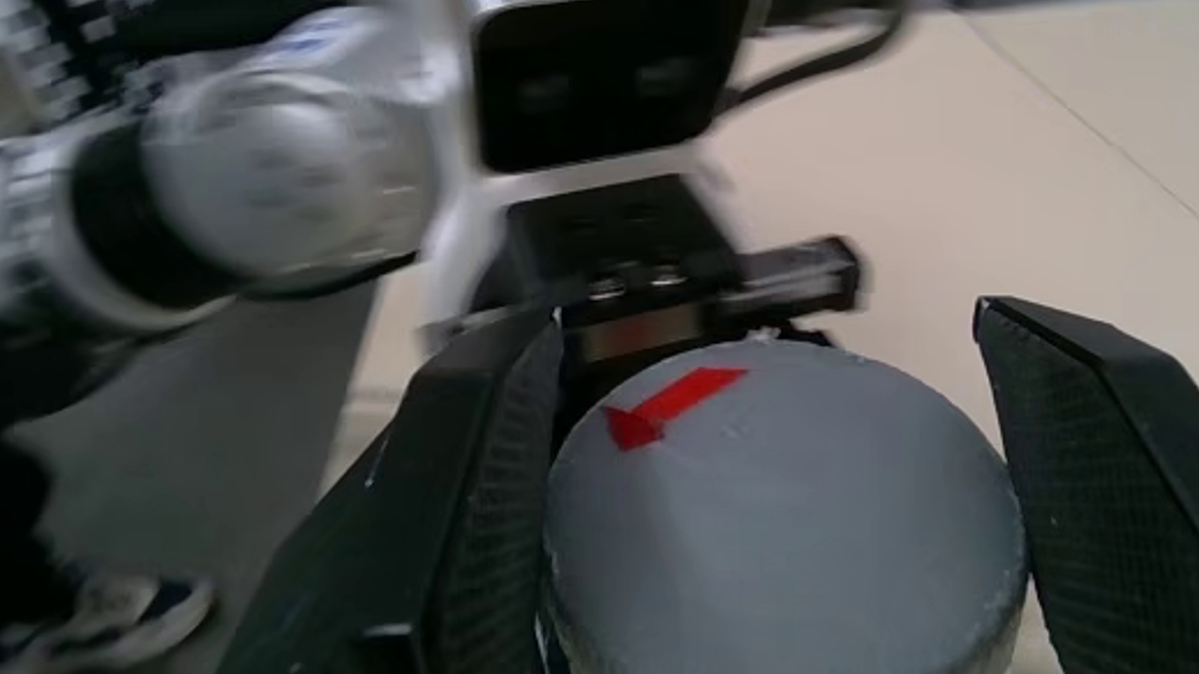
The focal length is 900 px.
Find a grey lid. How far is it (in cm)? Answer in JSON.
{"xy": [775, 557], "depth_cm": 8.5}
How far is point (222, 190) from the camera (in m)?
0.23
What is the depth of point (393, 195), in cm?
23.3
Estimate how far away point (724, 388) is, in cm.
10.4
